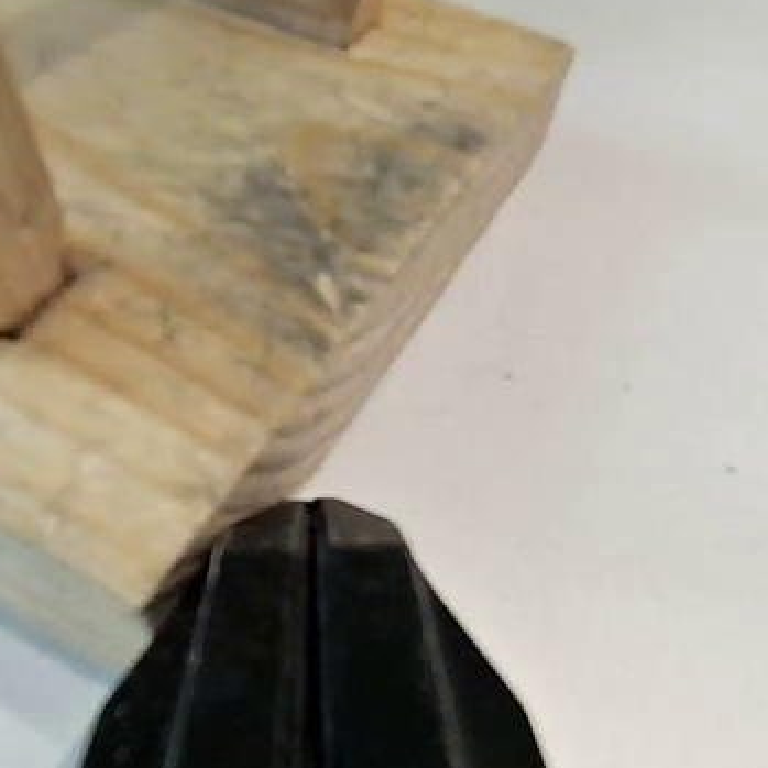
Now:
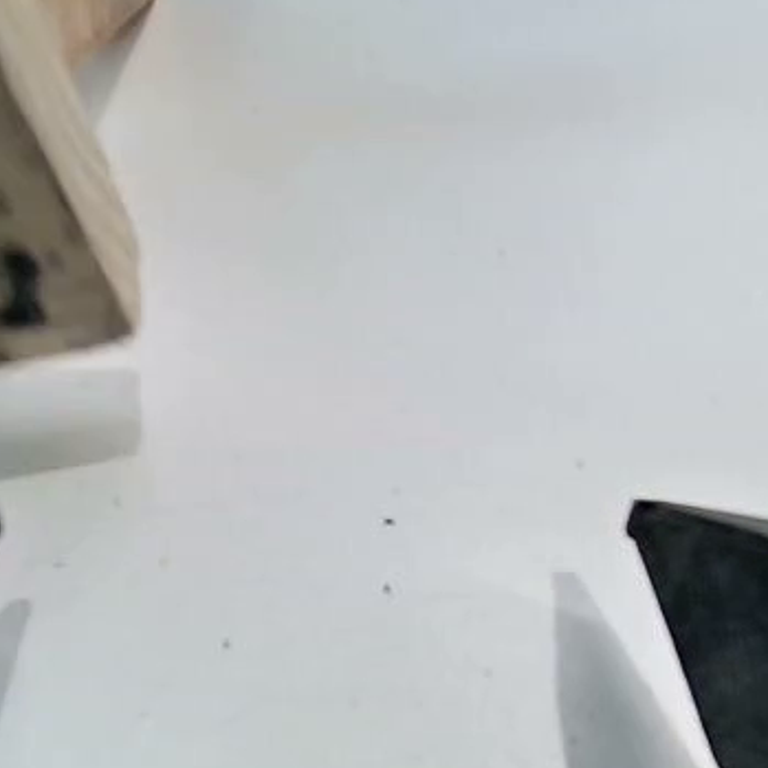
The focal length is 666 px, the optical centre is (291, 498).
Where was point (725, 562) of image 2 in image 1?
on the gripper
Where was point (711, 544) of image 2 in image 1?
on the gripper
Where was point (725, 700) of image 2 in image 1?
on the gripper
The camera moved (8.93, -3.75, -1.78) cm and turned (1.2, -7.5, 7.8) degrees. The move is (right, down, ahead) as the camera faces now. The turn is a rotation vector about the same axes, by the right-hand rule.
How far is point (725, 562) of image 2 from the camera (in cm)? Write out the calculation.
Match in image 1: it moves with the camera, so can't triangulate
Estimated depth ~ 7.8 cm
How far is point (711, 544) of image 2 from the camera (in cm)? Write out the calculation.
Match in image 1: it moves with the camera, so can't triangulate
Estimated depth ~ 8.0 cm
